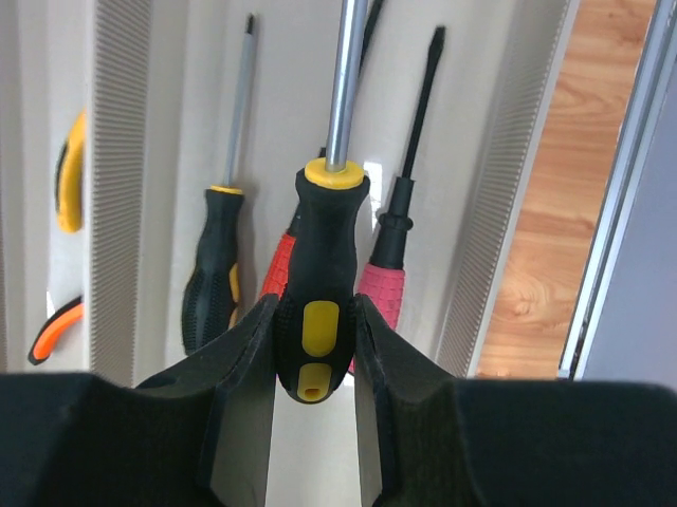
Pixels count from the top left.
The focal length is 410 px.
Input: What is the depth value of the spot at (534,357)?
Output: 42.9 centimeters.
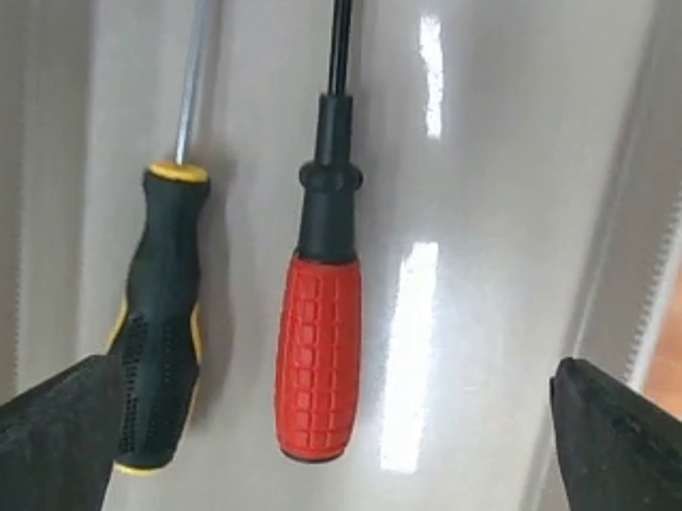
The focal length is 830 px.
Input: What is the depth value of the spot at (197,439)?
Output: 24.7 centimeters.
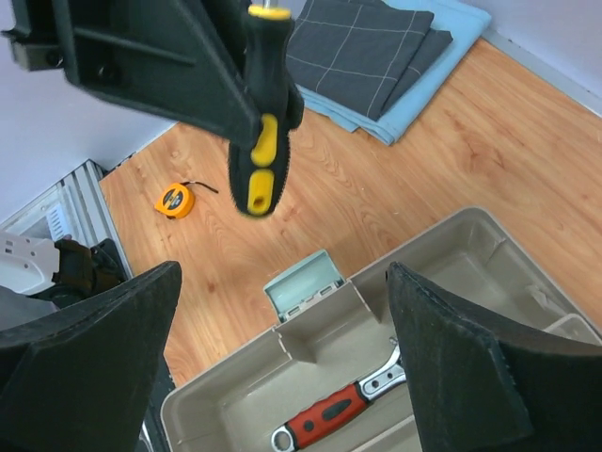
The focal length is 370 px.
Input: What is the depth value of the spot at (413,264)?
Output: 44.7 centimeters.
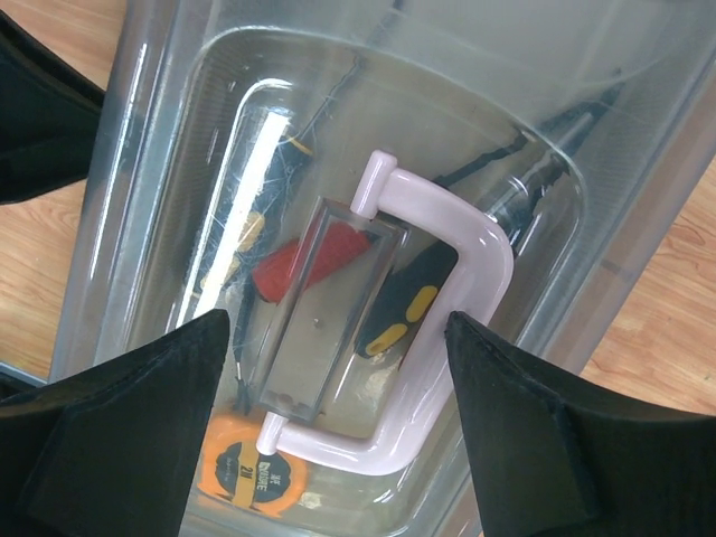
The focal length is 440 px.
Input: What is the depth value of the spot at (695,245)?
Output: 34.3 centimeters.
